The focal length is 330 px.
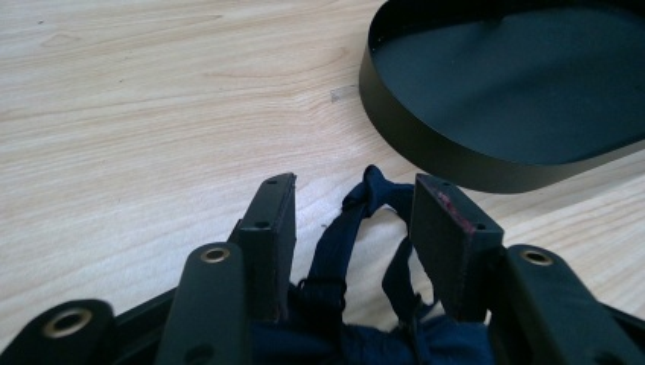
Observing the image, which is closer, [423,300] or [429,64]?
[423,300]

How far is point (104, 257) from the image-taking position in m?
0.145

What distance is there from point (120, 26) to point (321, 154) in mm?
167

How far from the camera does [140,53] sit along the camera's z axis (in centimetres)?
21.0

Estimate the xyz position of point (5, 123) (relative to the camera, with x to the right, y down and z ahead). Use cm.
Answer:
(-16.8, -3.1, 17.4)

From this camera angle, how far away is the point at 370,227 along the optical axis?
0.544 ft

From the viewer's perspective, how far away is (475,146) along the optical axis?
0.196 m

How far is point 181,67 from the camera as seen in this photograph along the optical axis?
0.683ft

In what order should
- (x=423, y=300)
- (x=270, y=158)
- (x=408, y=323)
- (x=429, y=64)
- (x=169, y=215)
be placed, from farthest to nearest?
(x=429, y=64) → (x=270, y=158) → (x=169, y=215) → (x=423, y=300) → (x=408, y=323)

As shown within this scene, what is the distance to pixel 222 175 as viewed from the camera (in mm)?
172

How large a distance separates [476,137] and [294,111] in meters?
0.112

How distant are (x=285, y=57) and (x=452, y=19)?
13.7 cm

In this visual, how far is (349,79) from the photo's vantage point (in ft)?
0.716

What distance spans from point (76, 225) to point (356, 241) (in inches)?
5.13

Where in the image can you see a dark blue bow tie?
(341, 234)

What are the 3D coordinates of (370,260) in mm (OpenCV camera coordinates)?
(23, 37, 157)

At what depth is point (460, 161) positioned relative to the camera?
16.8 cm

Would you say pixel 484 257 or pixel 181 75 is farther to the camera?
pixel 181 75
